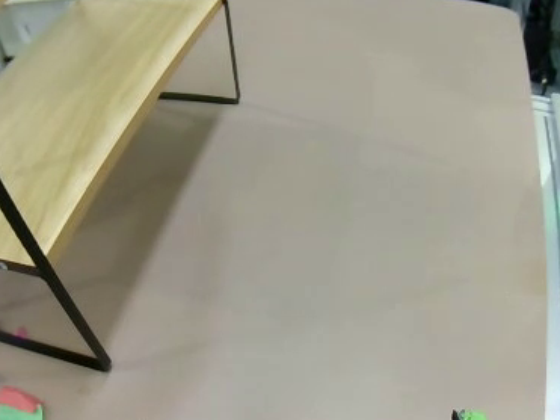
If you measured from the camera, would the point at [219, 5] or the point at [317, 357] be closer?
[a] the point at [219, 5] [b] the point at [317, 357]
b

distance from camera to the shelf seen at [29, 112]?
[a] 51.2 inches [b] 18.6 inches [c] 11.2 inches [d] 30.9 inches
b

If I'm looking through this camera, how far away is the point at [58, 289]?
[a] 6.7 inches [b] 14.5 inches [c] 31.6 inches [d] 3.1 inches
b

Which of these is closer to the viewer: the point at [394, 234] or the point at [515, 29]?
[a] the point at [515, 29] [b] the point at [394, 234]
b

Say the depth of the point at [273, 296].
[a] 7.9 inches [b] 12.7 inches [c] 20.3 inches
c

I'm checking: the point at [198, 361] further than 8.3 inches from the camera?
[a] No [b] Yes
b

How far from the point at [198, 361] is the shelf seen at [29, 112]?
[a] 5.8 inches [b] 11.0 inches [c] 39.3 inches [d] 20.8 inches
b

